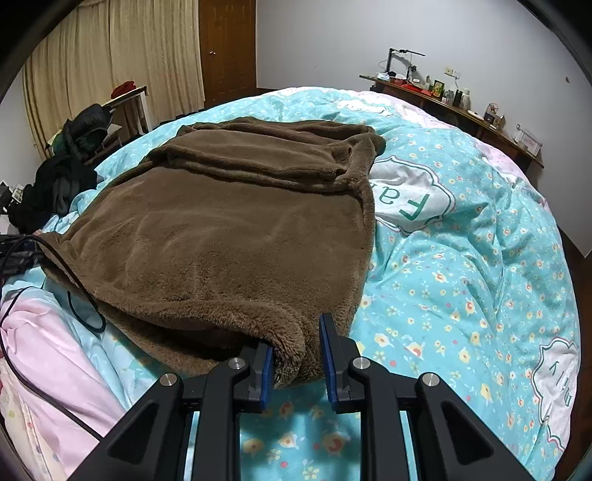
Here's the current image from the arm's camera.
Q: Quick one: depth of pixel (x=185, y=198)?
A: Approximately 0.301 meters.
Q: How much greater is the camera distance to pixel (x=203, y=253) than to pixel (x=254, y=423)?
A: Approximately 0.052 meters.
Q: From the camera's viewpoint, is pixel (x=189, y=198) closer in than pixel (x=458, y=272)?
A: No.
